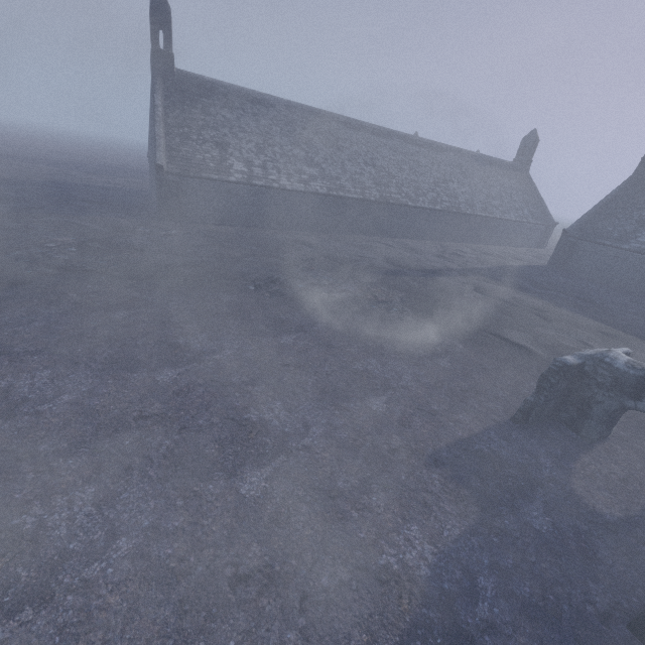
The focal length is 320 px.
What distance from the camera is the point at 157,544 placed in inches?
161

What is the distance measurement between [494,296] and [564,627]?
15255 mm

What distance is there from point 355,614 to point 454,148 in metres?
42.0

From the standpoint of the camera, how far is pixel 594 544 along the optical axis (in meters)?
5.06

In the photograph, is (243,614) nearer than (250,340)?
Yes

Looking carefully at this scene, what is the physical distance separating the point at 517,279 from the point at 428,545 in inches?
850

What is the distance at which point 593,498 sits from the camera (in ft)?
19.3

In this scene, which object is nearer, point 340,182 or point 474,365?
point 474,365

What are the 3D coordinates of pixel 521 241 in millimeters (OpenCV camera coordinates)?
(23935, -9756, 38781)

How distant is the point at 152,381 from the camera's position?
6801 mm

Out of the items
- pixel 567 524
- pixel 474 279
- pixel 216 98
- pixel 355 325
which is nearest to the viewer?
pixel 567 524

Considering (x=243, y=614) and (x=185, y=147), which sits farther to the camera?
(x=185, y=147)

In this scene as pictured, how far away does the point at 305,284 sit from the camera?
1388cm

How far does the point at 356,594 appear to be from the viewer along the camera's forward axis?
13.0ft

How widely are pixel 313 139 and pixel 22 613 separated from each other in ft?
95.8

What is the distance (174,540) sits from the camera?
13.6 feet

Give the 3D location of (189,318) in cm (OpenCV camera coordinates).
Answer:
(-390, -10, 949)

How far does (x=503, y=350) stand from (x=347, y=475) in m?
8.26

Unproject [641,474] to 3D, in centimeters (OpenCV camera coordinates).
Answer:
(660, 314, 668)

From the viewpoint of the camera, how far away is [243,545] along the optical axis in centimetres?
423

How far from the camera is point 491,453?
6520 mm

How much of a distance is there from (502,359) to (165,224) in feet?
63.5

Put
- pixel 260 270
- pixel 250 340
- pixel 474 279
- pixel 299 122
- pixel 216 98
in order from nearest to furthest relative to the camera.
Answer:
pixel 250 340 → pixel 260 270 → pixel 474 279 → pixel 216 98 → pixel 299 122
